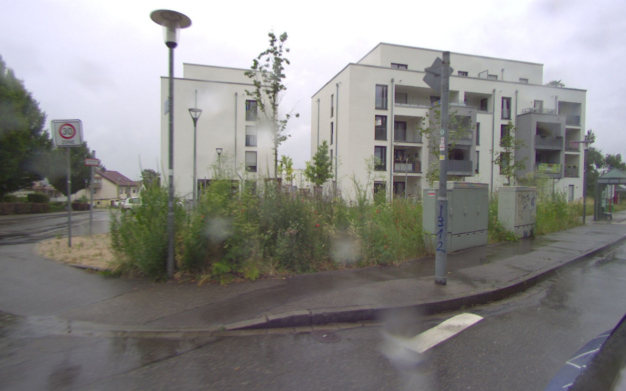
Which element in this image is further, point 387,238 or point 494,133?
point 494,133

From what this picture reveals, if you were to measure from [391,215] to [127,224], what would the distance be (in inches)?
218

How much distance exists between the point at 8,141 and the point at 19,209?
260 inches

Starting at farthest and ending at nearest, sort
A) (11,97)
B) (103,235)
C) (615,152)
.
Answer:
(615,152) > (11,97) > (103,235)

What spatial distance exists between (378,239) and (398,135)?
103 feet

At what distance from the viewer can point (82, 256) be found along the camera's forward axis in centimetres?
682

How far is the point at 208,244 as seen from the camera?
5445 mm

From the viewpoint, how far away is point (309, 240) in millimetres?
6372

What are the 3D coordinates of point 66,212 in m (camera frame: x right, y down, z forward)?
(-25.16, 1.70, 34.14)

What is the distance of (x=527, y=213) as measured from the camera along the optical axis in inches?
445

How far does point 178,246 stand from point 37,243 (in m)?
5.89

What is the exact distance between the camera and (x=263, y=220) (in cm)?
644

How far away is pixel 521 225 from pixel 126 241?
35.9 feet

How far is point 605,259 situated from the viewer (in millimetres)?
8432

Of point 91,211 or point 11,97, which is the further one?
point 11,97

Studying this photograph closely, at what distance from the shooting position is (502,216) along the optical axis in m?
11.0

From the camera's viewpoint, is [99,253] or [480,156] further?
[480,156]

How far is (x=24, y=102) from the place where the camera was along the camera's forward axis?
1065 inches

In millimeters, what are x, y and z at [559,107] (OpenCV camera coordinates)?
(28086, -9693, 39895)

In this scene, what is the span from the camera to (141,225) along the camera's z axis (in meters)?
5.96

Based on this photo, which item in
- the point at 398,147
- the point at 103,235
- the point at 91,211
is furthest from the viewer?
the point at 398,147

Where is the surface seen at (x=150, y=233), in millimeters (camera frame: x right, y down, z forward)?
(-2596, 579, 5374)

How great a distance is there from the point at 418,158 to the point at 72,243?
31875 mm
